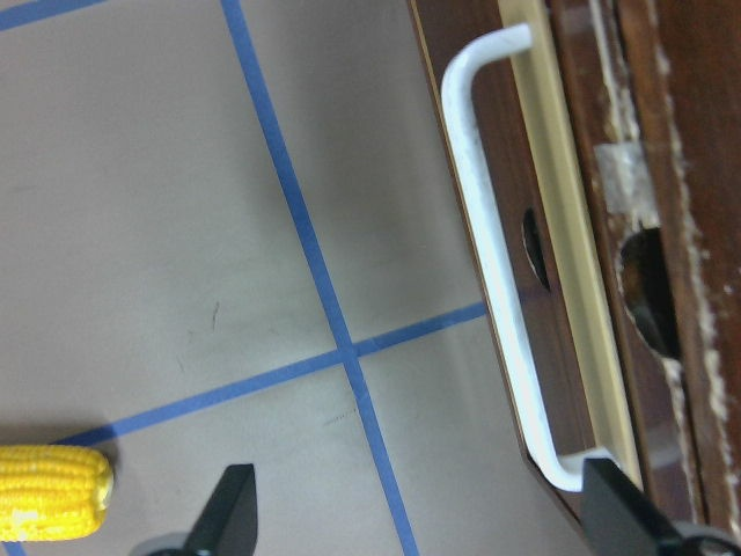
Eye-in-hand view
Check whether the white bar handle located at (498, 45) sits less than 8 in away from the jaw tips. yes
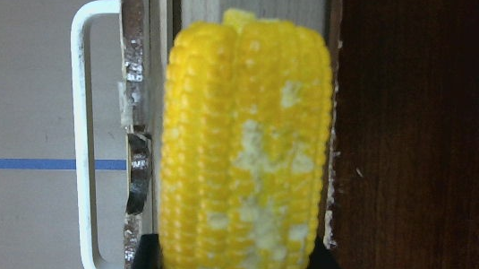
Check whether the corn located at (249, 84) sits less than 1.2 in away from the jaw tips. no
